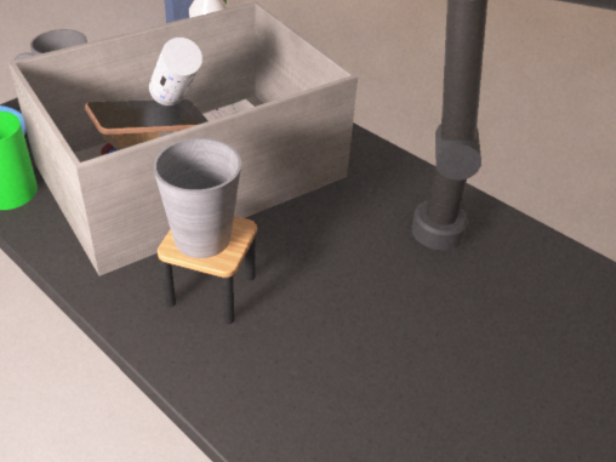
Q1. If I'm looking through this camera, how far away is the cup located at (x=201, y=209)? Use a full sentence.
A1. In camera coordinates, the cup located at (x=201, y=209) has a depth of 679mm.

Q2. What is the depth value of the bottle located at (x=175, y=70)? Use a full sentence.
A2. Looking through the camera, the bottle located at (x=175, y=70) is about 814mm away.

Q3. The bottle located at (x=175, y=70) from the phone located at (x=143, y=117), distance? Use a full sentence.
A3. Taking depth into account, the bottle located at (x=175, y=70) and the phone located at (x=143, y=117) are 90mm apart.

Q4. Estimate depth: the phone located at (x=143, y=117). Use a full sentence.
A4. From the lens, the phone located at (x=143, y=117) is about 870mm away.

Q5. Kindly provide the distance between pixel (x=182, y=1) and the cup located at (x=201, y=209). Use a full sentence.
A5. The Euclidean distance from pixel (x=182, y=1) to the cup located at (x=201, y=209) measures 2245mm.

